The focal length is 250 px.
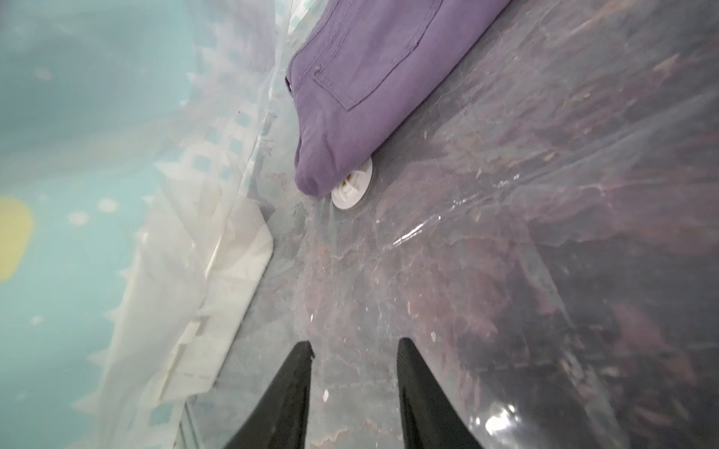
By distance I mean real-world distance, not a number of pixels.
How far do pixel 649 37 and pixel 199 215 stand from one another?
361mm

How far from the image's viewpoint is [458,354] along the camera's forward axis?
0.130 m

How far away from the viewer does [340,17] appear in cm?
28.5

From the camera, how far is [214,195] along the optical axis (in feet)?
1.137

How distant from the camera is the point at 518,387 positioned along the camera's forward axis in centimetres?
10.8

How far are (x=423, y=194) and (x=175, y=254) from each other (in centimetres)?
26.4

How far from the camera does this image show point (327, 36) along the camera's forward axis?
0.292m

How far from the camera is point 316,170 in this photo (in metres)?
0.209

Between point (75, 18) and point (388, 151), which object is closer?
point (388, 151)

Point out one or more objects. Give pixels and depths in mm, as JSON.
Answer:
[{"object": "purple trousers", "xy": [373, 78], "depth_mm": 211}]

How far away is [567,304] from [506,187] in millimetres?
57

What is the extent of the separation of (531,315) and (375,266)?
0.101m

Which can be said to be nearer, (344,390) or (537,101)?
(537,101)

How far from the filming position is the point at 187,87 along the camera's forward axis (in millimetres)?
491

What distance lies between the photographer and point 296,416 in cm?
7.6

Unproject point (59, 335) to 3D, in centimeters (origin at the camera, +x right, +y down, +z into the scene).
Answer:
(-42.9, 16.0, 36.5)

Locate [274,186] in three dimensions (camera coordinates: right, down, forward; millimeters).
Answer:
(-125, -45, 396)

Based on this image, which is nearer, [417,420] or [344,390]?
[417,420]
